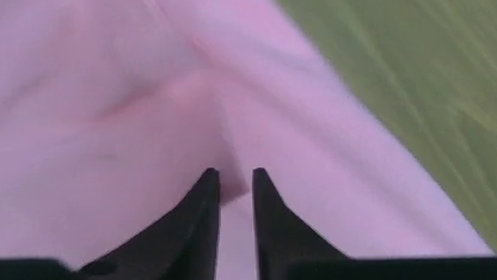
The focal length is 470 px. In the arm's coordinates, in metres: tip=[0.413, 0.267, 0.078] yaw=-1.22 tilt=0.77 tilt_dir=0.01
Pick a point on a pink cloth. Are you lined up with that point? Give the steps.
Pink cloth: at (75, 52)
Spot straight below the gripper: (202, 147)
Gap right in the picture ≈ -0.047 m
Gap up in the picture ≈ 0.040 m
Picture right, in the arm's axes = (cos(yaw), sin(yaw)) = (cos(-1.22), sin(-1.22)) = (0.344, -0.939)
Picture up, in the arm's axes = (-sin(yaw), cos(yaw)) = (0.939, 0.344)
Move = gap right * picture right + gap up * picture up = -0.047 * (0.344, -0.939) + 0.040 * (0.939, 0.344) = (0.021, 0.058) m
Target = tip + move = (0.413, 0.267) + (0.021, 0.058) = (0.434, 0.325) m
Length of the move = sqrt(0.021^2 + 0.058^2) = 0.062 m
Lined up (within 0.02 m)? 0.062 >= 0.02, so no
